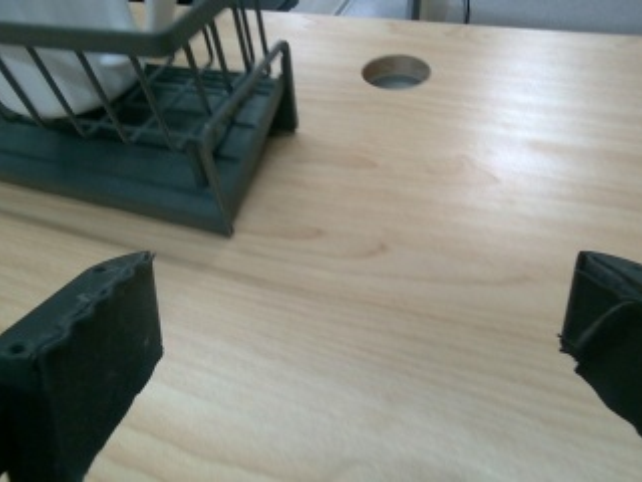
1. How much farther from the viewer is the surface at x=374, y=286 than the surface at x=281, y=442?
0.041 m
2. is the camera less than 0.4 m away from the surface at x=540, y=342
Yes
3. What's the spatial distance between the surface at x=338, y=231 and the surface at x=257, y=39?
0.251 m
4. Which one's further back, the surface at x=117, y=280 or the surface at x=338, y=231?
The surface at x=338, y=231
